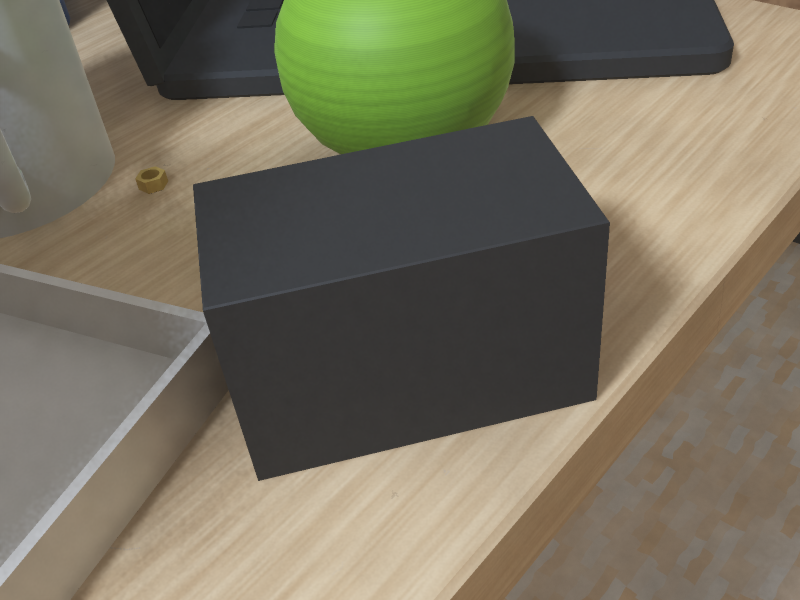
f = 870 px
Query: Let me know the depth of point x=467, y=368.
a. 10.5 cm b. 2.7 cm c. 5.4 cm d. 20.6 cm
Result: d.
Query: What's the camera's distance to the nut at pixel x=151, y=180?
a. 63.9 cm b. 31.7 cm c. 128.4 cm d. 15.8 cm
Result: b.
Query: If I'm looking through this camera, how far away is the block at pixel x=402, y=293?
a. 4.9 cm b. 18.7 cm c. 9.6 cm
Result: b.
